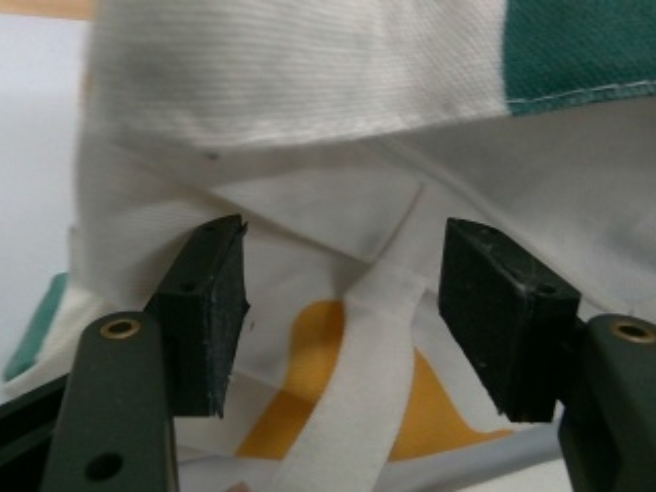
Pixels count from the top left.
**Given 5 cm, is the spot at pixel 497,374 nearer the camera than that? Answer yes or no.**
no

**closer one? the spot at pixel 560,349 / the spot at pixel 316,279**
the spot at pixel 560,349

**Camera distance of the spot at pixel 44,255?**
16.9 cm

**the depth at the spot at pixel 521,413?**
8.1 cm

**I want to know how far the spot at pixel 421,462 is from the camera.**
18.0 cm

**More than 6 cm between the camera and the spot at pixel 298,261? Answer yes or no.**
yes

**Quick check: how far is the spot at pixel 521,413 from the spot at pixel 298,261?**
7.0 cm

**What distance is there between the spot at pixel 421,462 and the spot at pixel 316,279?**
9.7 cm

